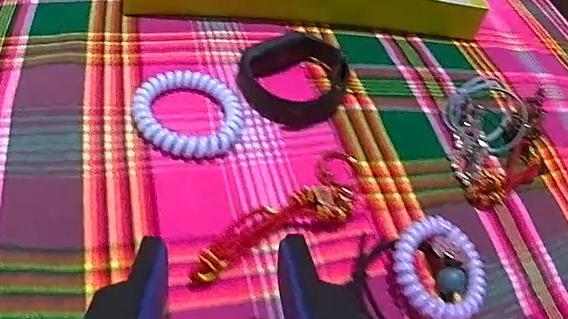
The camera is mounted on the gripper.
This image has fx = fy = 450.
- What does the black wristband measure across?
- about 58 mm
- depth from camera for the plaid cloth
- about 180 mm
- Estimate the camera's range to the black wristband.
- about 246 mm
